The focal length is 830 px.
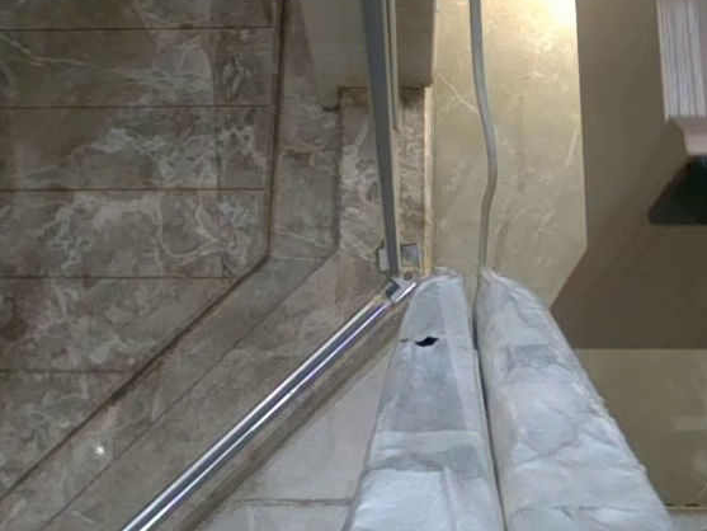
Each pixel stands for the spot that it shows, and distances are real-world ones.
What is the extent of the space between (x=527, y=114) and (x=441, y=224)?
4.92 inches

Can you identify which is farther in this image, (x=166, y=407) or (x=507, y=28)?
(x=507, y=28)

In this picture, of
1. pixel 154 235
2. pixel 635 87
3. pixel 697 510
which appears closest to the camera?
pixel 635 87

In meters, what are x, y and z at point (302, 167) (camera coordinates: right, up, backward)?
(-0.042, 0.080, -0.697)

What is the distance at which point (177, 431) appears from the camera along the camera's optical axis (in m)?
0.622

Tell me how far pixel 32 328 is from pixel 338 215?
0.256 metres

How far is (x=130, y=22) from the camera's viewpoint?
0.748 meters

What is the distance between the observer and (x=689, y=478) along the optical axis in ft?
2.016

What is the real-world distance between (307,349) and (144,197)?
19.1cm

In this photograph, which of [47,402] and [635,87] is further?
[47,402]

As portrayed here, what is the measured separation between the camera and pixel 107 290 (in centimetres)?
66.6

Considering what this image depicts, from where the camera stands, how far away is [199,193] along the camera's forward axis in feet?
2.272

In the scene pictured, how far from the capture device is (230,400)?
0.625 m

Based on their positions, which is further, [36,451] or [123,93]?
[123,93]

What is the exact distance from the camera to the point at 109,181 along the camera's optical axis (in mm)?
699

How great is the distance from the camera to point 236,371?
635 mm

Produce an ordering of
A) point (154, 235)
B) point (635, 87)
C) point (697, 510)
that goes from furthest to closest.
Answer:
point (154, 235) → point (697, 510) → point (635, 87)

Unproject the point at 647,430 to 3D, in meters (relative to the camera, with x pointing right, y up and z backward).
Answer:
(0.230, -0.129, -0.627)

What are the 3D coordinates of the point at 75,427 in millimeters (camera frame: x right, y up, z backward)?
(-212, -124, -630)

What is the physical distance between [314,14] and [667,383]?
1.259 ft

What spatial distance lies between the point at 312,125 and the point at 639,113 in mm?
404

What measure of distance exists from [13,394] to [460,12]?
494 millimetres

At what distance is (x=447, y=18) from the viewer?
747mm
